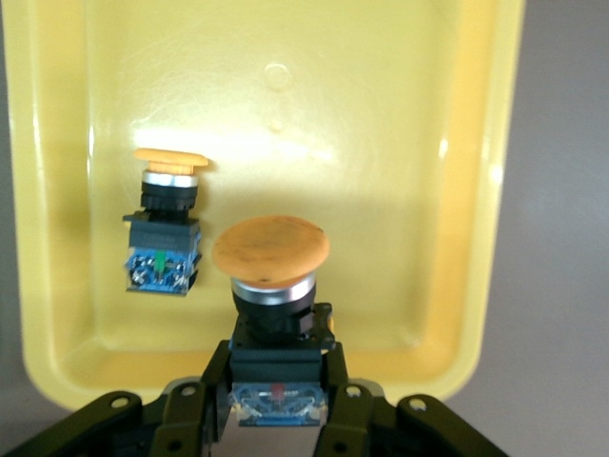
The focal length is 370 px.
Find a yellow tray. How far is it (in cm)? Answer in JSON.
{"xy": [354, 118], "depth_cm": 22.8}
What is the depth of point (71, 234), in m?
0.208
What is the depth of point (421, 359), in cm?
24.7
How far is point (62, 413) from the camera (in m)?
0.231
